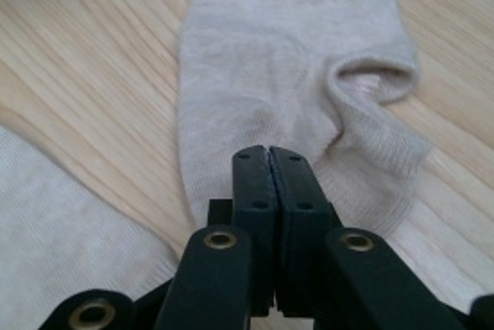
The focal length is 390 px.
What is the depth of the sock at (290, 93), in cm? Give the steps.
Actual span: about 7.8 cm
Edges: (181, 93), (408, 93)
Apparent span = 408 - 181 = 227 px
Depth = focal length * actual span / apparent span = 390 * 7.8 / 227 = 13.4 cm
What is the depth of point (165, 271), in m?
0.104
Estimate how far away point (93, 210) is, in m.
0.113
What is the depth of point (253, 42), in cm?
14.0
